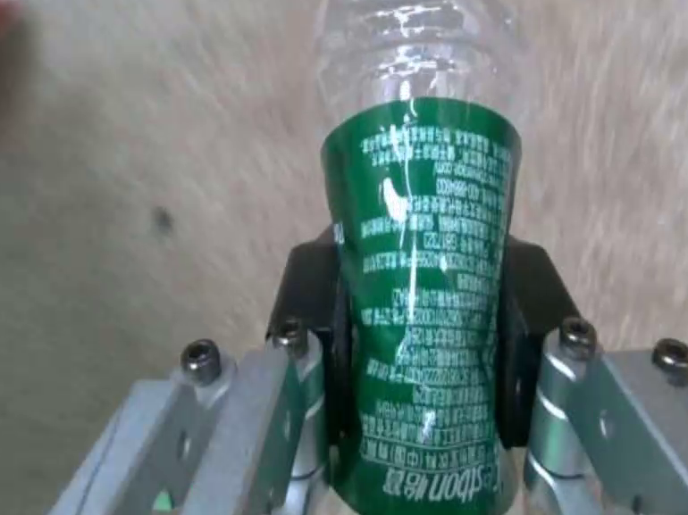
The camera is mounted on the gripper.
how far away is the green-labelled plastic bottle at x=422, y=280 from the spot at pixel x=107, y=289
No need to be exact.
22 centimeters.
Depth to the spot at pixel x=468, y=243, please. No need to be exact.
10 centimeters.
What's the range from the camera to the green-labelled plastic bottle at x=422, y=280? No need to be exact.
10 centimeters.
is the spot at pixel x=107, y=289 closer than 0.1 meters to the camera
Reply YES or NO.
NO.
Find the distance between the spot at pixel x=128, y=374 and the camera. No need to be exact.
24 centimeters.
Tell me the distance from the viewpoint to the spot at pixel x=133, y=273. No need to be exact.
25 centimeters.
